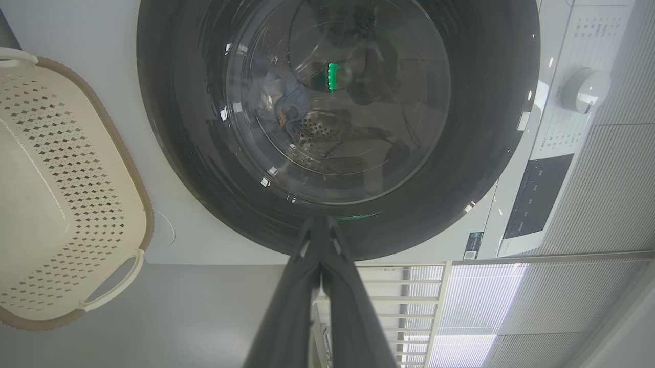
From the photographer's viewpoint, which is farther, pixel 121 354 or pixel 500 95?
pixel 121 354

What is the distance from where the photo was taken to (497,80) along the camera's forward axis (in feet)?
0.913

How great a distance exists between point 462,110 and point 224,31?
0.308 metres

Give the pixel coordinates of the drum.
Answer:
[278,102]

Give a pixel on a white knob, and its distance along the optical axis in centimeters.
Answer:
(583,89), 29.5 centimeters

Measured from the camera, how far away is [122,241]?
397 mm

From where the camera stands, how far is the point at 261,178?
0.384 meters

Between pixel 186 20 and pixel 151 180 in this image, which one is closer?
pixel 186 20

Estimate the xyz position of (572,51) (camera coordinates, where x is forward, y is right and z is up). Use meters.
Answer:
(0.284, 0.294, 0.179)

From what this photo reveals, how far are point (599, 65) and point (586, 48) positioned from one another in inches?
1.29

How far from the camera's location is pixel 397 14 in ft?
0.949

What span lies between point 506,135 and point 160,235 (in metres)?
0.602

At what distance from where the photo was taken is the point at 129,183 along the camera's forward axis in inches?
15.44

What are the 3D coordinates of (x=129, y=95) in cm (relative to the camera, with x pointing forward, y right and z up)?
(34.3, -28.8, 14.7)

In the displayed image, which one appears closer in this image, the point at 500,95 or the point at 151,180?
the point at 500,95

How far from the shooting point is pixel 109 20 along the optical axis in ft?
0.966

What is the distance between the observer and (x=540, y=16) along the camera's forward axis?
267mm

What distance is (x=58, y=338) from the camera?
1.217 ft

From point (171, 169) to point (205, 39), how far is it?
0.720 ft
